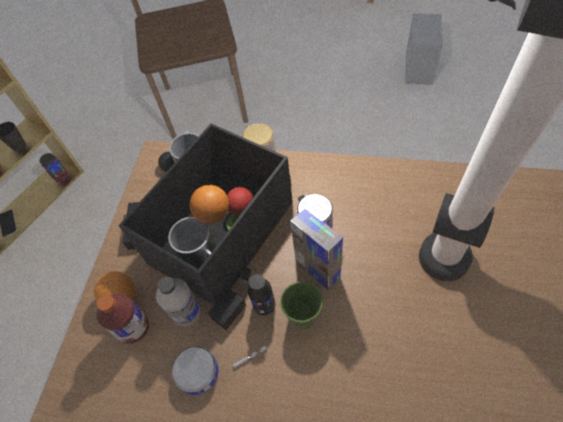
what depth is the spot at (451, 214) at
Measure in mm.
796

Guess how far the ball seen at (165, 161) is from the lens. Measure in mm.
1121

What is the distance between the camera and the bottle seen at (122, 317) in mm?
851

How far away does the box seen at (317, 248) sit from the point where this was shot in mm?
842

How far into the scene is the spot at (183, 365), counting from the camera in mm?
867

